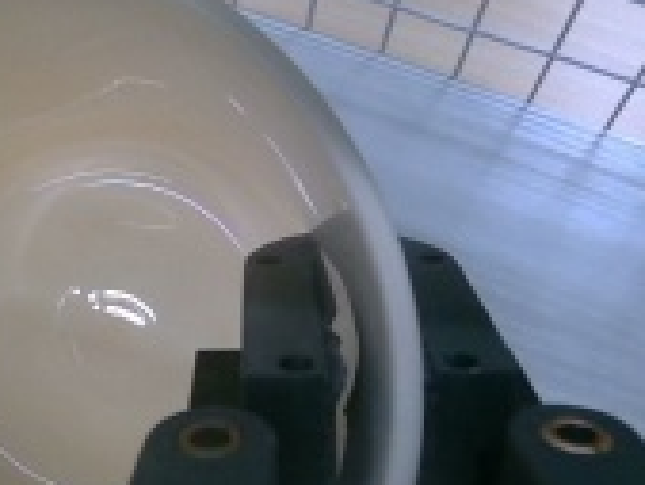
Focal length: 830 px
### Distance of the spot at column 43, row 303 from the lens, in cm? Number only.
17.0

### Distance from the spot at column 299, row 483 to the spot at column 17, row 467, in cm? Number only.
10.7

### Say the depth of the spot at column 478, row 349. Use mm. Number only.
86

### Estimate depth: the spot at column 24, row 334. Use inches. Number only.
6.7

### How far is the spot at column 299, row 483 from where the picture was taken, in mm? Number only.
80

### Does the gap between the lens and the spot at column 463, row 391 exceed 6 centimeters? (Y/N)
Y

